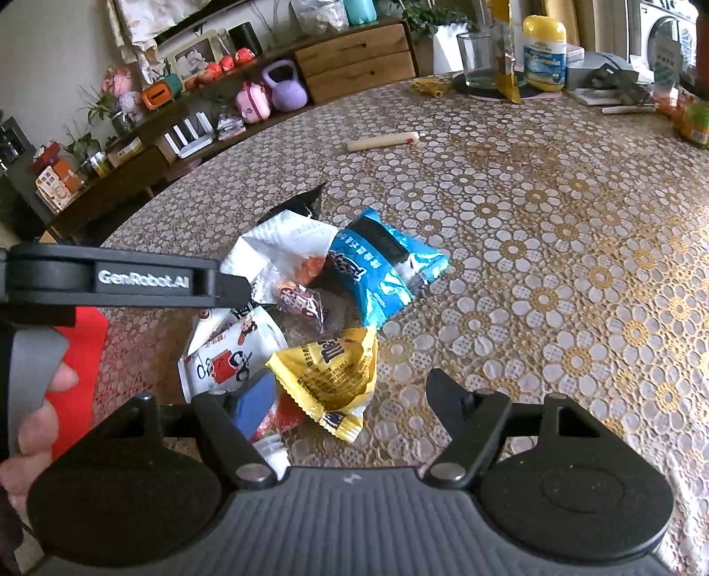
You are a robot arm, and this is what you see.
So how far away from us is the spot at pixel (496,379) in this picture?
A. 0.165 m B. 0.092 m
A.

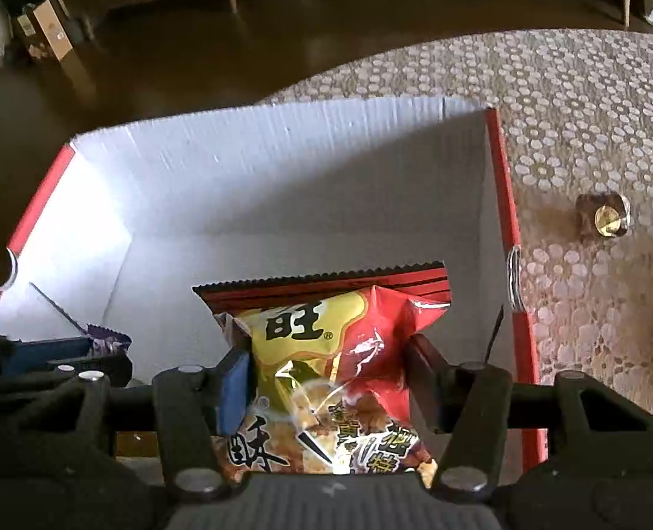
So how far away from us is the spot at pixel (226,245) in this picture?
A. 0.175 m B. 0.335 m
B.

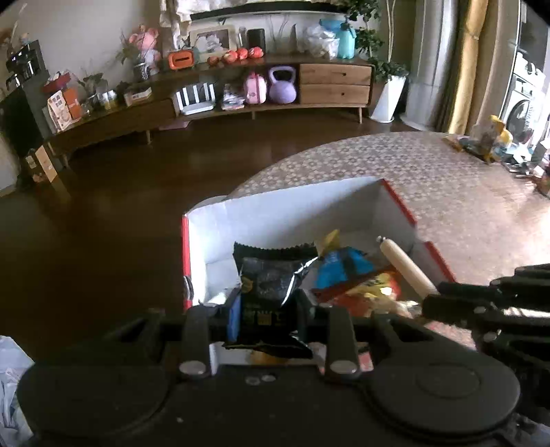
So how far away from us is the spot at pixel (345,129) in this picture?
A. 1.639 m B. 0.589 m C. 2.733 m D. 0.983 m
A.

